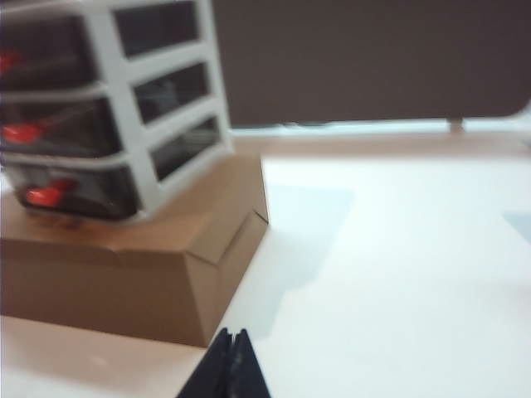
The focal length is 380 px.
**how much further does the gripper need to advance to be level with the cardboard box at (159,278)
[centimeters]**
13.2 cm from the fingertips.

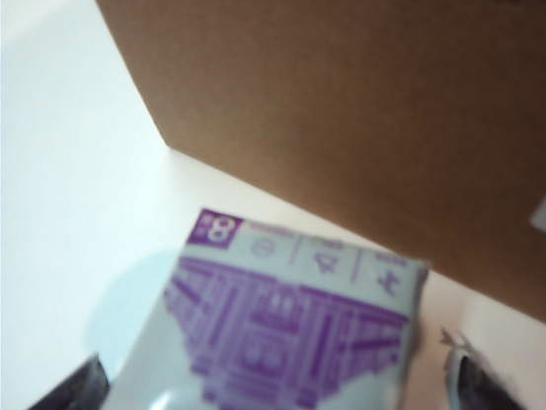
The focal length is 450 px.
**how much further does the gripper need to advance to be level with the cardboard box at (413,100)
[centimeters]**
1.3 cm from the fingertips.

